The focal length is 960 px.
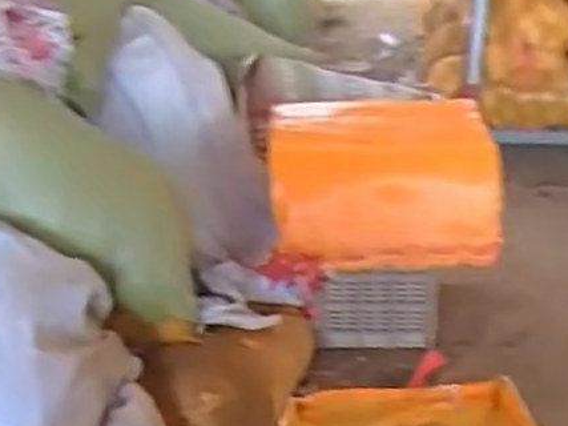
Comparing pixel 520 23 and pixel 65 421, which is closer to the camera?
pixel 65 421

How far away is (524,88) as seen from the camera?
287.4cm

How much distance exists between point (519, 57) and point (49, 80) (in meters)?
1.452

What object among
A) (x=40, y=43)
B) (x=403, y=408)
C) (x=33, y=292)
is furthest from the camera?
(x=40, y=43)

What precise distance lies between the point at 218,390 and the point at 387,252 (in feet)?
1.773

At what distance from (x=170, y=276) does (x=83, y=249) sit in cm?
22.5

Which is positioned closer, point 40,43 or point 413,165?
point 40,43

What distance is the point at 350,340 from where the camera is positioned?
238.4 centimetres

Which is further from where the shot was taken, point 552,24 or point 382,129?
point 552,24

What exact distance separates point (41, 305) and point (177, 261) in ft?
1.599

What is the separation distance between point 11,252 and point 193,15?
148.0cm

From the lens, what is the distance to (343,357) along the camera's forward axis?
240.4 cm

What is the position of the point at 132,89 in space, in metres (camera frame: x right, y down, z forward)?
(-0.357, -0.290, 2.245)

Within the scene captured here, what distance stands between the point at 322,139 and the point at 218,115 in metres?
0.323

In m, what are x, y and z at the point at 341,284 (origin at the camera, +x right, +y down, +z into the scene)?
(0.135, 0.169, 2.285)

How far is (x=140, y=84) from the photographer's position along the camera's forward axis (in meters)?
2.244

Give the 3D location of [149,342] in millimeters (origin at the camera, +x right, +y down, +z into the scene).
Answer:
(-276, 267, 1958)

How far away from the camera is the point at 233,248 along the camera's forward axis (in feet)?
7.406

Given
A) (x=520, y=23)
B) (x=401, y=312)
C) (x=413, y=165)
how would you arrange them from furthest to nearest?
(x=520, y=23) → (x=401, y=312) → (x=413, y=165)

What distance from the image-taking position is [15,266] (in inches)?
62.57

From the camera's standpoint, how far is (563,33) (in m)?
2.784

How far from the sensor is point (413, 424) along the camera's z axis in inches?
51.27

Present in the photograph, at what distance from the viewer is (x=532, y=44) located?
9.212 ft
